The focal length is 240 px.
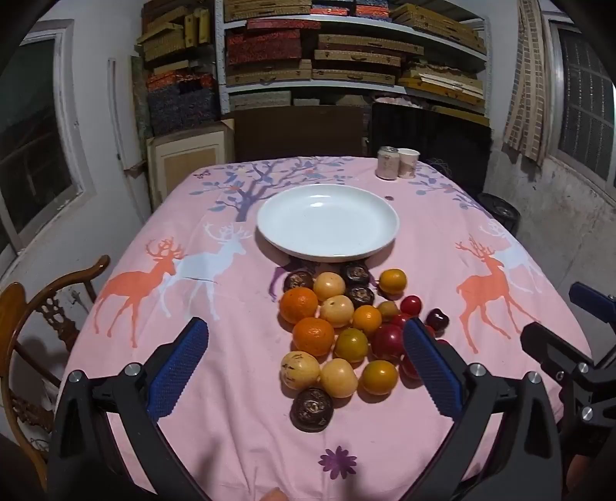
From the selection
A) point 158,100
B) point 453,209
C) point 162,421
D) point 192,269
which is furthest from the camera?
point 158,100

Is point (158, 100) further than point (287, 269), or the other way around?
point (158, 100)

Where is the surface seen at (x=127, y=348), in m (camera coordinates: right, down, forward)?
(-0.232, 0.124, 0.227)

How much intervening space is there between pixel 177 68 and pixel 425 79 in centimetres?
169.1

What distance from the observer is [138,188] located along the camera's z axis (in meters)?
1.32

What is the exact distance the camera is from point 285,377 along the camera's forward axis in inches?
8.13

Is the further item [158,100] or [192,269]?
[158,100]

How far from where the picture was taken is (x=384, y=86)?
1183mm

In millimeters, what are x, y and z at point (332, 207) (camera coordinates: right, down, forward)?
(60, -99, 496)

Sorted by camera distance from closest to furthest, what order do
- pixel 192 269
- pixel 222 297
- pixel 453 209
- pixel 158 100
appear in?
pixel 222 297
pixel 192 269
pixel 453 209
pixel 158 100

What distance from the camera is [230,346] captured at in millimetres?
249

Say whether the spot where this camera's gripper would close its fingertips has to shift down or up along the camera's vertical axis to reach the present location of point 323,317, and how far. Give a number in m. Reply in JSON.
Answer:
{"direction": "down", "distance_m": 0.038}

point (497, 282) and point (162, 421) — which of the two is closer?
point (162, 421)

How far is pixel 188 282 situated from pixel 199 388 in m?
0.18

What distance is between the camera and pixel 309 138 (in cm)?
137.8

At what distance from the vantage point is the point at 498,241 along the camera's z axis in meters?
0.40

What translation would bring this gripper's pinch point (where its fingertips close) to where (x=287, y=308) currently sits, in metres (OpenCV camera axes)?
(-0.019, 0.028, 0.138)

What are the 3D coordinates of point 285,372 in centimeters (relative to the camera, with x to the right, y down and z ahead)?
(-1.8, 11.4, 20.7)

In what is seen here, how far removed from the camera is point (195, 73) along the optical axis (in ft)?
4.59

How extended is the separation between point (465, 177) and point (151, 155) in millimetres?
2268

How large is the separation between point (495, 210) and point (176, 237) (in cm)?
167.3

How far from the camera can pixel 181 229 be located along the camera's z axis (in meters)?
0.44

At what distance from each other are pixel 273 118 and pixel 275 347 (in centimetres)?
142.1

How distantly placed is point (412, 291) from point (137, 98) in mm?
1897

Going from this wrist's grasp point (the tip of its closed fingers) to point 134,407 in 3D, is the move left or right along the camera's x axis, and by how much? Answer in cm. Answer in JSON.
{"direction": "left", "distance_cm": 5.0}

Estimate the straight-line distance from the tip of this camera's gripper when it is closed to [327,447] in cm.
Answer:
14.8

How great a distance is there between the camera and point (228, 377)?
0.22 metres
